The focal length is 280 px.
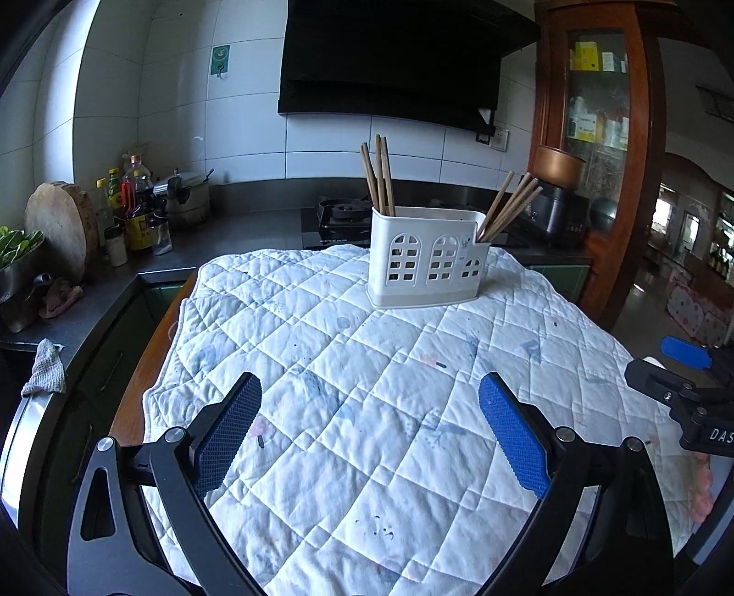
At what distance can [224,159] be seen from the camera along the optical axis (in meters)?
0.890

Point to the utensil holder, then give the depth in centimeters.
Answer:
(428, 259), 39.9 centimeters

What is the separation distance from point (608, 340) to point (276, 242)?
786 millimetres

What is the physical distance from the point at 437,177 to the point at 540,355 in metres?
1.000

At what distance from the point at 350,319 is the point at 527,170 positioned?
1357 millimetres

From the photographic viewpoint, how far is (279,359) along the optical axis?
316 mm

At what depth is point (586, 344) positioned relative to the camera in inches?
14.52

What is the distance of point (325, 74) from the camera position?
74.9 centimetres

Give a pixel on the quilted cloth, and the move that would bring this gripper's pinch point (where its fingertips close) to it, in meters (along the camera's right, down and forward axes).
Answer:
(367, 413), offset (-0.002, 0.079, 0.130)

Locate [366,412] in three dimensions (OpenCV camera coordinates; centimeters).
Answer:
(-0.4, 11.3, 26.0)

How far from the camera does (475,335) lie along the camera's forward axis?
0.380 meters

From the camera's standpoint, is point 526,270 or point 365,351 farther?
point 526,270

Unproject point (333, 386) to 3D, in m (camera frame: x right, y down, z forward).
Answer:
(-0.039, 0.096, 0.290)

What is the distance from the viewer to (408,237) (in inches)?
14.75

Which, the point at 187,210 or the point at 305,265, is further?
the point at 187,210

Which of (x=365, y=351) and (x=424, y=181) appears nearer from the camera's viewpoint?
(x=365, y=351)

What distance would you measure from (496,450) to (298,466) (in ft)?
0.594

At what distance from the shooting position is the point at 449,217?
439 millimetres

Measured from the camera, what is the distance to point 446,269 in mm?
416
